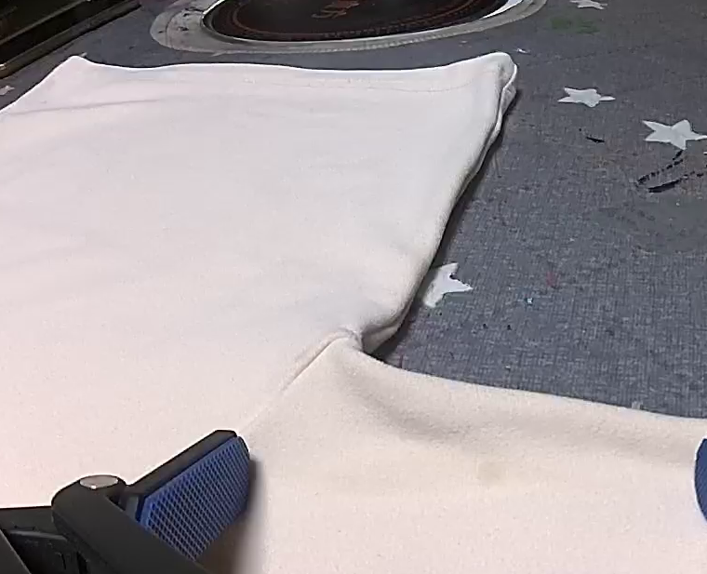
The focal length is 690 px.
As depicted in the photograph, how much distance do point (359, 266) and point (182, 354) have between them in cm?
6.0

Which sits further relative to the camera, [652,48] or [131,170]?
[652,48]

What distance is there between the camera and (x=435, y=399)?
6.15 inches

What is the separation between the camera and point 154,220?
0.251m

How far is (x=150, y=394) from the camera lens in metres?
0.180

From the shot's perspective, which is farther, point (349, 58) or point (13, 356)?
point (349, 58)

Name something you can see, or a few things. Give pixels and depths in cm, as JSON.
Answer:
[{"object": "cream long-sleeved shirt", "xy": [175, 227], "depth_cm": 24.5}, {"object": "grey star-patterned table", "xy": [705, 236], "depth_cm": 21.7}, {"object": "phone", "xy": [54, 32], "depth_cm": 51.3}, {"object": "round black hob", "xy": [361, 4], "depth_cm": 49.5}]

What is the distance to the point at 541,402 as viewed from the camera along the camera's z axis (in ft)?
0.504

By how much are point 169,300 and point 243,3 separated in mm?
408

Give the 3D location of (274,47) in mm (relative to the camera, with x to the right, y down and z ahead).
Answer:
(-55, -154, 430)

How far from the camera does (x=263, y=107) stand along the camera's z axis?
0.321 metres

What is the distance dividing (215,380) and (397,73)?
20.5 cm

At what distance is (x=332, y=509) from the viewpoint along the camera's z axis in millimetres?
145

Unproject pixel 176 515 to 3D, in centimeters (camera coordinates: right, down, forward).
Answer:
(-3.0, 3.7, 10.6)

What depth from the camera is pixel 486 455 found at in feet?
0.491

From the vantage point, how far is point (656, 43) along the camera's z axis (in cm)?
37.2

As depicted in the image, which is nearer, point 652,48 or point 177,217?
point 177,217

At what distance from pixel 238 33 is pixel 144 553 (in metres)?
0.443
